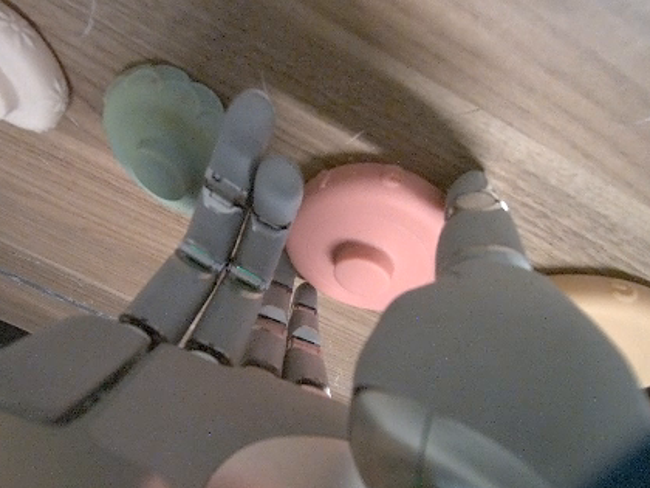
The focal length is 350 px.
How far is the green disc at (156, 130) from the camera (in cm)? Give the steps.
Actual size ≈ 4.6 cm
Endpoints: (137, 181), (180, 69)
Apparent size = √((180 - 137)² + (181 - 69)²) = 120 px
Depth = focal length · actual size / apparent size = 350 · 4.6 / 120 = 13.4 cm
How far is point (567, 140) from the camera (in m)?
0.11
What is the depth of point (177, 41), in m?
0.13
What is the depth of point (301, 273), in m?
0.16
